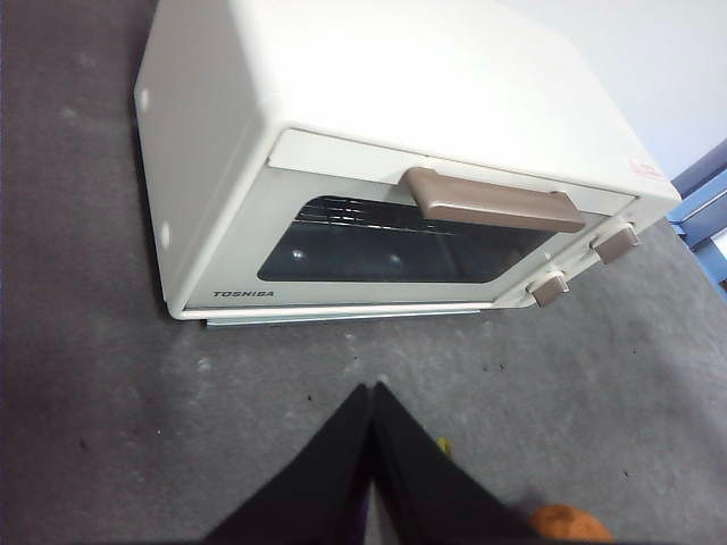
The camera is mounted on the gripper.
**Question:** Robot, how far forward along the gripper's axis is the oven located at <386, 136> from your fingertips in inches?
**Answer:** 6

**Question:** What is the two-direction offset between the gripper axis and the oven located at <386, 136> in inches? Use signs: + is right and down.
**Answer:** +0, -2

